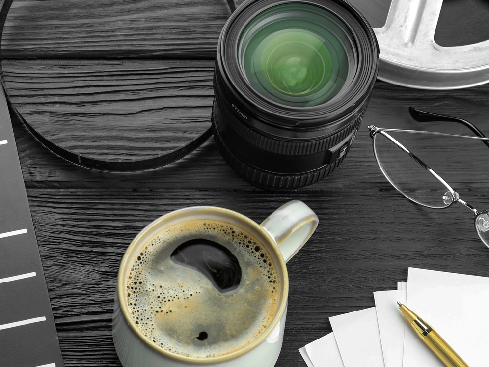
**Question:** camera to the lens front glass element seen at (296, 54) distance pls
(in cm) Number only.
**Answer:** 53.4

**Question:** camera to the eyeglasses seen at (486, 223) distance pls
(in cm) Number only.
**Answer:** 56.8

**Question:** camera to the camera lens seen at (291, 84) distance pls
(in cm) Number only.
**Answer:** 53.2

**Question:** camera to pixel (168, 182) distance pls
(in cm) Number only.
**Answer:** 57.5

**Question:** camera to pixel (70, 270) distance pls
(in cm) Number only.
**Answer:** 55.7

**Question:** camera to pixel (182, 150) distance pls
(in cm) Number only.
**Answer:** 56.9

